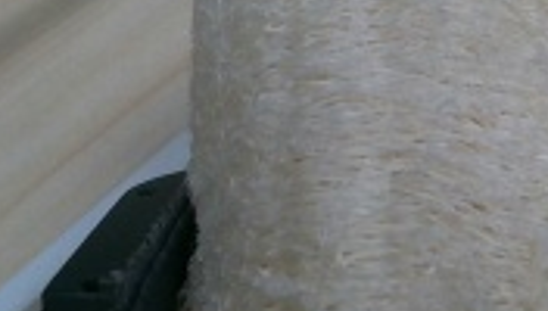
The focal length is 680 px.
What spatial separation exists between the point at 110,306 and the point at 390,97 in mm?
32

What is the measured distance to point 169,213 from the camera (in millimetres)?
77

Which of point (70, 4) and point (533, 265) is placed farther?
point (70, 4)

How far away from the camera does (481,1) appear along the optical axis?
6.4 centimetres

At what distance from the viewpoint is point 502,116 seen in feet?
0.19

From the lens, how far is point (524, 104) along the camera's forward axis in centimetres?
6.0

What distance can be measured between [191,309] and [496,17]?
0.134 feet

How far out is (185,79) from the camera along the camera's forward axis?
15.5cm

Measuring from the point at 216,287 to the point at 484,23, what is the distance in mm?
35

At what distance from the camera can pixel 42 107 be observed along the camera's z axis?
0.15 metres

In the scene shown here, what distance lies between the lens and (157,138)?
149 mm

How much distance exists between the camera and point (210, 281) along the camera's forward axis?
2.51 inches

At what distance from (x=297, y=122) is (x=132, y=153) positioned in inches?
3.66

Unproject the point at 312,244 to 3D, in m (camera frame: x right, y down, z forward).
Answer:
(0.003, 0.007, 0.055)

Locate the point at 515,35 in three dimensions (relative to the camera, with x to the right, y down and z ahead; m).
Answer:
(0.023, -0.011, 0.063)

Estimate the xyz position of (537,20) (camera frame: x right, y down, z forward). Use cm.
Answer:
(2.6, -1.3, 6.5)

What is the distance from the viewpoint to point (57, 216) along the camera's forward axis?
0.468 feet

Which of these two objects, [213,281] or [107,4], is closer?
[213,281]

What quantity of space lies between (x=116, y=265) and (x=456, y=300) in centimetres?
3.4

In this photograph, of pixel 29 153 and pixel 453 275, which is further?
pixel 29 153
